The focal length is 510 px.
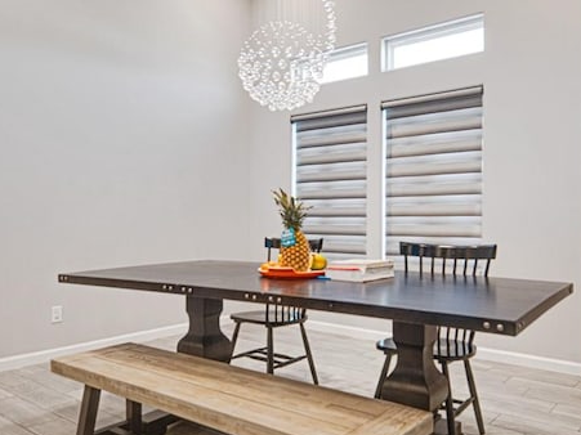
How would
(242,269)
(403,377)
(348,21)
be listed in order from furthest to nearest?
(348,21) > (242,269) > (403,377)

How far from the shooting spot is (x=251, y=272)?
107 inches

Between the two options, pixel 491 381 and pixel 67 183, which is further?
pixel 67 183

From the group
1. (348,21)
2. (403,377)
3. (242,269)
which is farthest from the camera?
(348,21)

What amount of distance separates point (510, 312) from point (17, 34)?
371cm

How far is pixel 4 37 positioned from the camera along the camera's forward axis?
3608 millimetres

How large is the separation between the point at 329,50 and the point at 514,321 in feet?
7.84

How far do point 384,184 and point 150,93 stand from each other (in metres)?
2.16

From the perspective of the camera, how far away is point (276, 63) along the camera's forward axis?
3.32 m

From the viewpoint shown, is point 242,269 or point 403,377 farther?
point 242,269

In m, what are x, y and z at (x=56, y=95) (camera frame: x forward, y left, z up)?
(3.86, 1.73, 0.90)

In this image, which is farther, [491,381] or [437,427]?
[491,381]

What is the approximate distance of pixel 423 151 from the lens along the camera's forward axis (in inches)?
160

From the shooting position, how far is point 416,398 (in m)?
1.85

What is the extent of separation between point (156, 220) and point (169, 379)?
8.70 feet

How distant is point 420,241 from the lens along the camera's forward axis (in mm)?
4083

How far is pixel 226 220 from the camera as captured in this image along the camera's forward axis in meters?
5.04

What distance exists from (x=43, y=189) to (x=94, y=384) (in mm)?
2124

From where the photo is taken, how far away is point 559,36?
3337mm

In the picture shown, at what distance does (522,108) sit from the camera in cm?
351

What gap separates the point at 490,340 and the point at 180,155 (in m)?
3.05

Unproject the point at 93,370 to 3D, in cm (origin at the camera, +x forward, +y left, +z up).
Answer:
(216, 82, -64)

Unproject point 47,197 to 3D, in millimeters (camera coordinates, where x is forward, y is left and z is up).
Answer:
(3799, 1763, 144)
